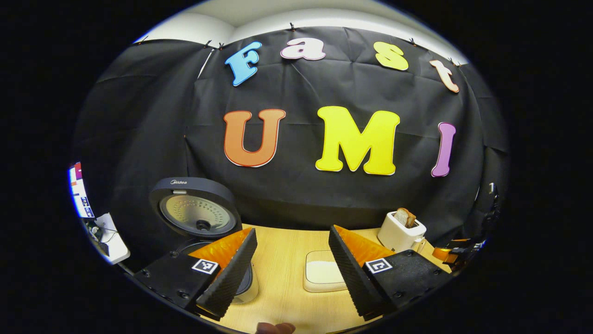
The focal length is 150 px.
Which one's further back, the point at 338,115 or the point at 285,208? The point at 285,208.
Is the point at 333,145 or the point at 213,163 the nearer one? The point at 333,145.
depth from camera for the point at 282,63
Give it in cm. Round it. Approx. 53 centimetres.
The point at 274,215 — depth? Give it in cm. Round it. Approx. 64 centimetres.
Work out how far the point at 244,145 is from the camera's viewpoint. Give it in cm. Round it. Approx. 64 centimetres.
